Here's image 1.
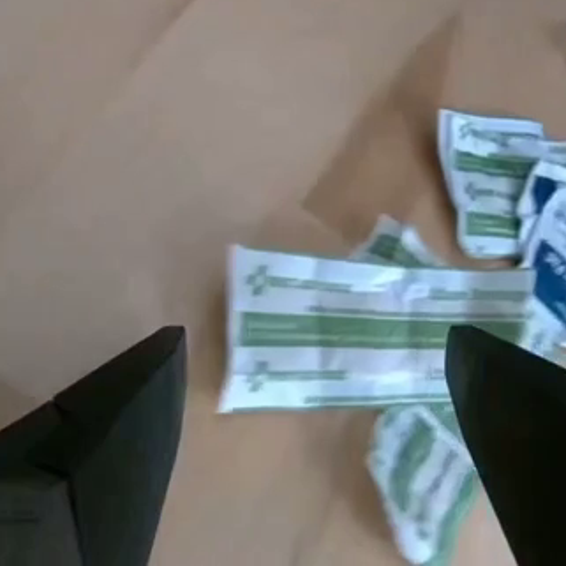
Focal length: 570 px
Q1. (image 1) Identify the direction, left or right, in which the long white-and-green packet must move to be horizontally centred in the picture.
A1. left

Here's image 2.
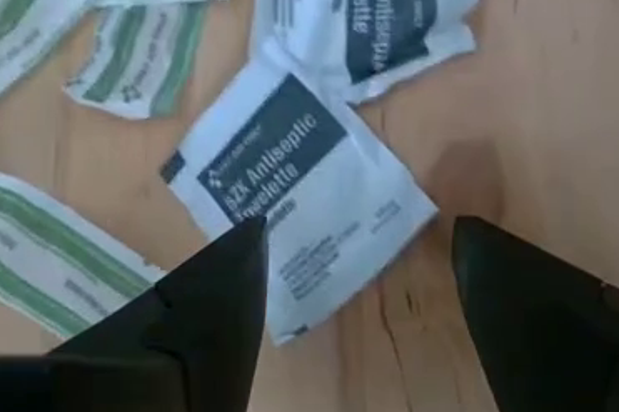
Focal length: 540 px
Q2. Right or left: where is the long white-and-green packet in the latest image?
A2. left

